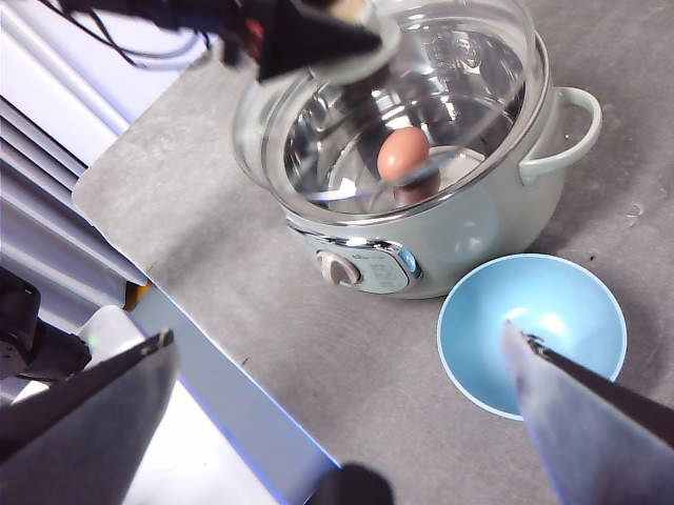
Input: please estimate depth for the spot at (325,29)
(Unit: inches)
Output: Looks like 12.3 inches.
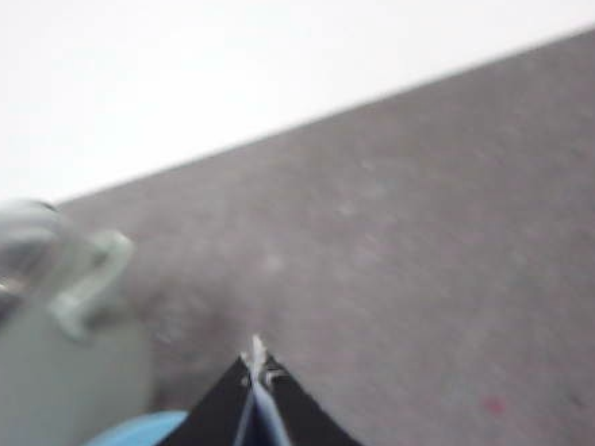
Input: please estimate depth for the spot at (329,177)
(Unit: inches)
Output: Looks like 25.0 inches.
